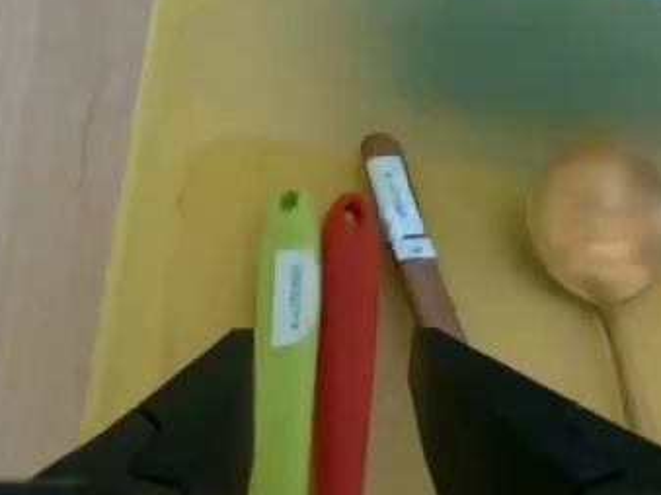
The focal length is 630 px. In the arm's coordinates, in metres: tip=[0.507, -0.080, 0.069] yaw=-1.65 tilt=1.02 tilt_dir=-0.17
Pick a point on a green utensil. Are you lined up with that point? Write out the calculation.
Green utensil: at (283, 349)
Where the gripper would land, going straight down: (291, 439)
Gap right in the image ≈ -0.003 m
Gap up in the image ≈ 0.020 m
Image right, in the arm's axes = (cos(yaw), sin(yaw)) = (cos(-1.65), sin(-1.65)) = (-0.079, -0.997)
Image up, in the arm's axes = (-sin(yaw), cos(yaw)) = (0.997, -0.079)
Move = gap right × image right + gap up × image up = -0.003 × (-0.079, -0.997) + 0.020 × (0.997, -0.079) = (0.020, 0.001) m
Goal = tip + move = (0.507, -0.080) + (0.020, 0.001) = (0.527, -0.079) m
Distance to move = √(0.020² + 0.001²) = 0.02002 m
Lined up (within 0.02 m)? 0.02002 ≥ 0.02, so no
